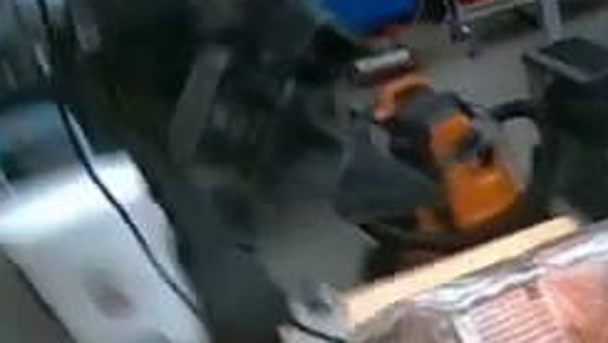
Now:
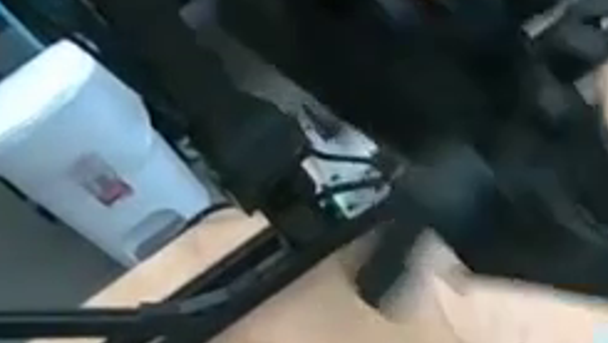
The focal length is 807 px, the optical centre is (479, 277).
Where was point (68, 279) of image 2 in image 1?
out of view
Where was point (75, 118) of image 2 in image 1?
[102, 233]
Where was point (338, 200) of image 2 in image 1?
out of view
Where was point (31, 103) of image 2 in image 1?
[66, 210]
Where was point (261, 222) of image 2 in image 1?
out of view
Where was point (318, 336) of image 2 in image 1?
out of view
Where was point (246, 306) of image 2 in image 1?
out of view
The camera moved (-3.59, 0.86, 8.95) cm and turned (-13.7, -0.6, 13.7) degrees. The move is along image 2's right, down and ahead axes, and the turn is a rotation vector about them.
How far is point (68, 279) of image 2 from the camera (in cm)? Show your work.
In image 1: out of view, so can't triangulate
Estimated depth ≈ 264.0 cm
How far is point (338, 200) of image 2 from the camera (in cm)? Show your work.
In image 1: out of view, so can't triangulate
Estimated depth ≈ 76.3 cm
